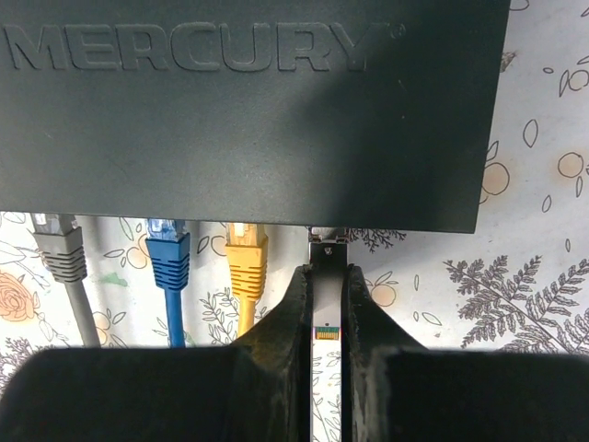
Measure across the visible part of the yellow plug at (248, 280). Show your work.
True size: about 1.2 cm
Endpoints: (230, 279), (265, 281)
Size in pixels = sqrt((265 - 230)^2 + (281 - 279)^2) = 35 px
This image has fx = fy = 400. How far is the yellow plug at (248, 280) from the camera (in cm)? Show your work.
Depth = focal length * true size / size in pixels = 400 * 1.2 / 35 = 13.7 cm
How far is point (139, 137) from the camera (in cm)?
11.3
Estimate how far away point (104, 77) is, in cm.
10.7
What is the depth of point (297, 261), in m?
0.156
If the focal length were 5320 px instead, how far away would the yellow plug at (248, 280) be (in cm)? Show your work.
Depth = focal length * true size / size in pixels = 5320 * 1.2 / 35 = 182.4 cm
